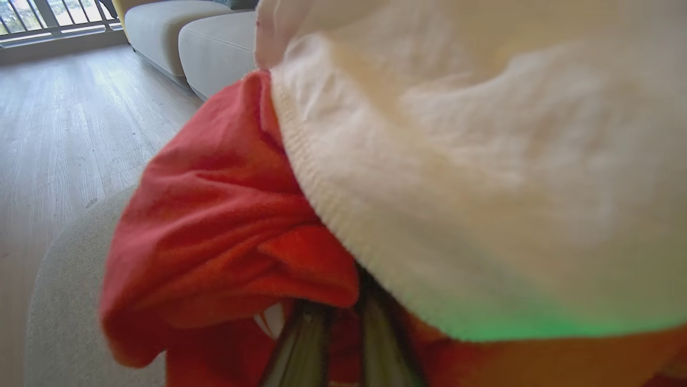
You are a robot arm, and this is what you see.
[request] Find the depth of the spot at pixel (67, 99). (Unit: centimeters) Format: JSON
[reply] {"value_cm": 136}
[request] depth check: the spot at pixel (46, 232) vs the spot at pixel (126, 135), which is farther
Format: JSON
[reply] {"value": "spot at pixel (126, 135)"}
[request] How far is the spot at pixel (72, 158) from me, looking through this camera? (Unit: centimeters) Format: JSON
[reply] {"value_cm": 92}
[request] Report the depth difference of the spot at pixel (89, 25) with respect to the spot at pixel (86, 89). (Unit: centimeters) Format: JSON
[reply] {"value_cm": 82}
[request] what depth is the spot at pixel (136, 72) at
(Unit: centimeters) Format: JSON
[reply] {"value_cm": 166}
